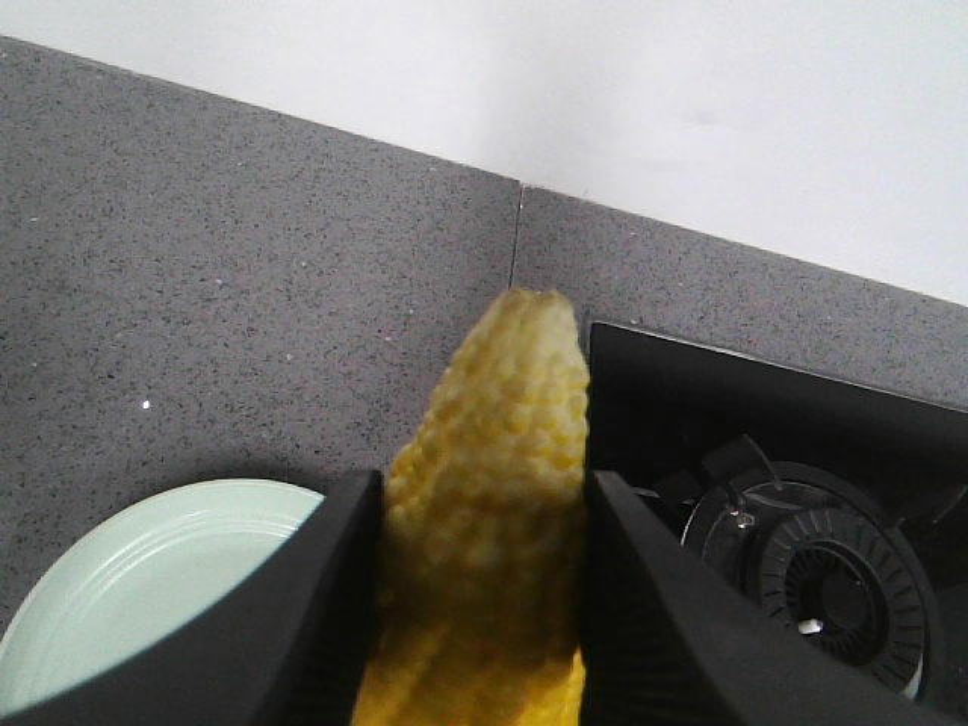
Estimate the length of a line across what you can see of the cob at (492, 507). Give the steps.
Actual size ≈ 2.9 cm
Edge pixels: (385, 506), (583, 509)
Size in pixels = √((583 − 385)² + (509 − 506)²) = 198 px
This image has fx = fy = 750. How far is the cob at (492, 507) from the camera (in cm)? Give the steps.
Depth = focal length × actual size / size in pixels = 750 × 2.9 / 198 = 11.0 cm
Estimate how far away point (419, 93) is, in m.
0.492
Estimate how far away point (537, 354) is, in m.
0.102
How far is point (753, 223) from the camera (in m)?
0.567
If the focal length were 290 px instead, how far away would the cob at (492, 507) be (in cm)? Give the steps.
Depth = focal length × actual size / size in pixels = 290 × 2.9 / 198 = 4.2 cm
